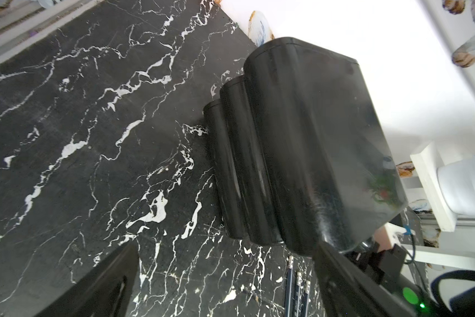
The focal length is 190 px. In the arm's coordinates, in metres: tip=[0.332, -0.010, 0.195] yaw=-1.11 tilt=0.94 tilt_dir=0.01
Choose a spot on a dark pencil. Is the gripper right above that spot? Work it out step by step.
Dark pencil: pixel (286, 302)
Where the gripper would land: (155, 232)
Error right in the image ≈ 0.222 m
Error up in the image ≈ -0.108 m
Image right, in the arm's axes = (cos(yaw), sin(yaw)) = (cos(-1.11), sin(-1.11)) = (0.445, -0.896)
Image up, in the arm's axes = (-sin(yaw), cos(yaw)) = (0.896, 0.445)
Move = error right × image right + error up × image up = 0.222 × (0.445, -0.896) + (-0.108) × (0.896, 0.445) = (0.002, -0.247) m
Target = tip + move = (0.332, -0.010) + (0.002, -0.247) = (0.334, -0.257) m
Length of the move = √(0.002² + (-0.247)²) = 0.247 m
Lined up (within 0.02 m)? 0.247 ≥ 0.02, so no
